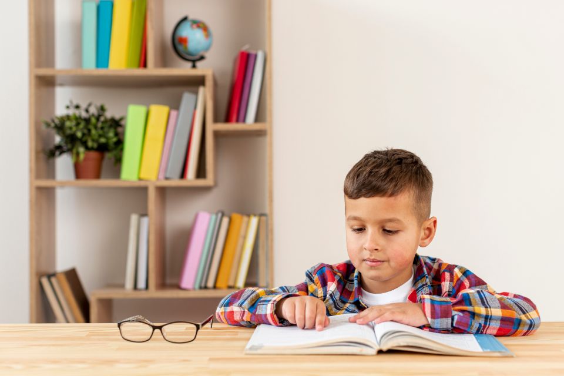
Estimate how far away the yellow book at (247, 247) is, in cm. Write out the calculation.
Opposite edges: (255, 215), (239, 288)
Physical size ≈ 27.8 cm
Apparent size = √((255 − 239)² + (288 − 215)²) = 75 px
Focal length ≈ 560 px
Distance from the camera = focal length × physical size ÷ apparent size = 560 × 27.8 ÷ 75 = 207.6 cm
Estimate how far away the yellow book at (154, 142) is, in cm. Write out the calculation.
Opposite edges: (159, 104), (148, 180)
Physical size ≈ 28.4 cm
Apparent size = √((159 − 148)² + (180 − 104)²) = 77 px
Distance from the camera = focal length × physical size ÷ apparent size = 560 × 28.4 ÷ 77 = 206.5 cm
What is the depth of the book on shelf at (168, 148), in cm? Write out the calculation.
Opposite edges: (174, 109), (160, 179)
Physical size ≈ 26.9 cm
Apparent size = √((174 − 160)² + (179 − 109)²) = 71 px
Distance from the camera = focal length × physical size ÷ apparent size = 560 × 26.9 ÷ 71 = 212.2 cm
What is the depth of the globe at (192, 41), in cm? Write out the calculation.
Opposite edges: (174, 26), (208, 51)
Physical size ≈ 15.9 cm
Apparent size = √((208 − 174)² + (51 − 26)²) = 42 px
Distance from the camera = focal length × physical size ÷ apparent size = 560 × 15.9 ÷ 42 = 212.0 cm
